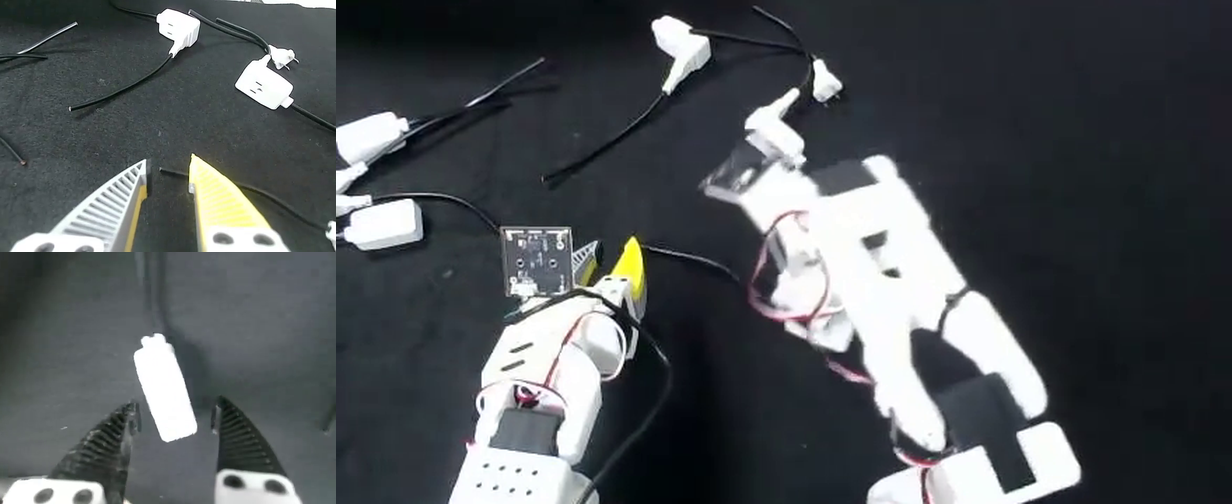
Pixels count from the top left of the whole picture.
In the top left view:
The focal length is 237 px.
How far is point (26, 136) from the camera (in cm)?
19.5
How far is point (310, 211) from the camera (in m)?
0.187
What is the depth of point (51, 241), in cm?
7.1
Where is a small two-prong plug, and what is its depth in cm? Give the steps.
Location: (282, 54)
Endpoints: (272, 60), (293, 50)
Apparent span = √((293 - 272)² + (60 - 50)²) = 23 px
Physical span ≈ 2.7 cm
Distance from the camera = focal length · physical span / apparent span = 237 · 2.7 / 23 = 27.8 cm
